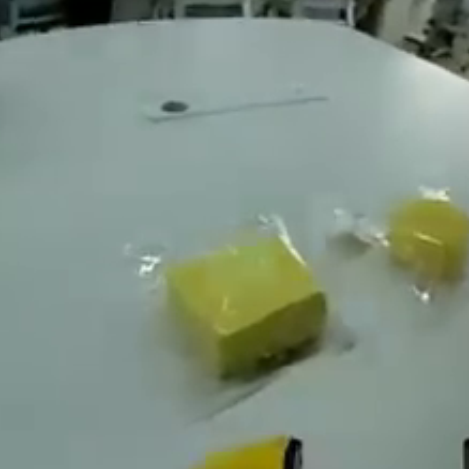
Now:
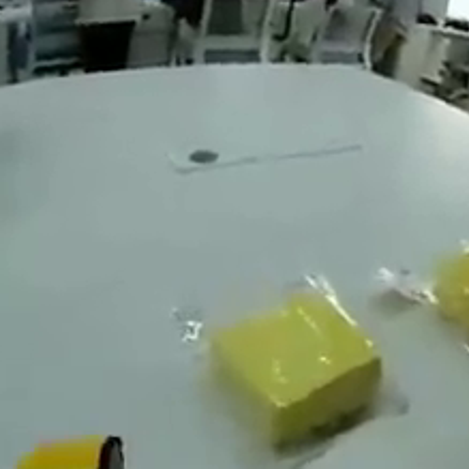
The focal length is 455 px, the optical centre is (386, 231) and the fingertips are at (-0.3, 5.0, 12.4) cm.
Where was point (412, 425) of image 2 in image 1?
[358, 360]
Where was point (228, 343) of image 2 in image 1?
[180, 278]
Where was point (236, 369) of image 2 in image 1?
[187, 302]
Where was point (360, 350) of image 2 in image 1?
[304, 284]
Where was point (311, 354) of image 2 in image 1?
[259, 288]
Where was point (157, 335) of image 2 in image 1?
[117, 275]
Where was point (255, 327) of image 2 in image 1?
[208, 264]
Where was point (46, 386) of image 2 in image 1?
[13, 327]
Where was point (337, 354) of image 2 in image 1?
[282, 288]
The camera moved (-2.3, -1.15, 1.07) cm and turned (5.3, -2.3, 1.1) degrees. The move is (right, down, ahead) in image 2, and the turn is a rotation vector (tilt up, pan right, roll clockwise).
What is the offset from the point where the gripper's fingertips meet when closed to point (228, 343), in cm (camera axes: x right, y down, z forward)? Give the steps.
In image 1: (180, 278)
Lens distortion: too large to triangulate
Depth ≈ 25.4 cm
Right of the camera ≈ -9.4 cm
Down from the camera ≈ 6.7 cm
From the fingertips = (right, down, depth) - fingertips = (-9.4, 6.7, 25.4) - (-0.3, 5.0, 12.4) = (-9.1, 1.7, 13.0) cm
If I closed now, would that point be between the fingertips? no
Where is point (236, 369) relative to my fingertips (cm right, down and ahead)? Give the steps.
In image 1: (187, 302)
Lens distortion: too large to triangulate
Depth ≈ 24.1 cm
Right of the camera ≈ -8.5 cm
Down from the camera ≈ 7.9 cm
From the fingertips = (right, down, depth) - fingertips = (-8.5, 7.9, 24.1) - (-0.3, 5.0, 12.4) = (-8.2, 2.9, 11.7) cm
If I closed now, would that point be between the fingertips? no
